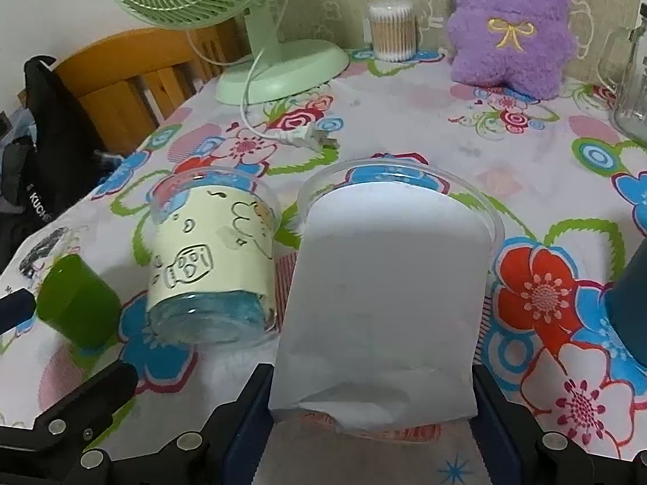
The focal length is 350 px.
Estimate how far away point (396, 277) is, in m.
0.097
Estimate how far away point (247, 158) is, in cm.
27.9
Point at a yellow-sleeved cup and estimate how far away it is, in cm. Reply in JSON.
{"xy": [213, 263], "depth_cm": 13.8}
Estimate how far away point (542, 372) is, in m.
0.155
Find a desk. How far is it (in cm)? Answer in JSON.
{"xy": [546, 188], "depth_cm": 22.6}
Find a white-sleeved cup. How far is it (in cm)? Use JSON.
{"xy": [383, 291], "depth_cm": 9.5}
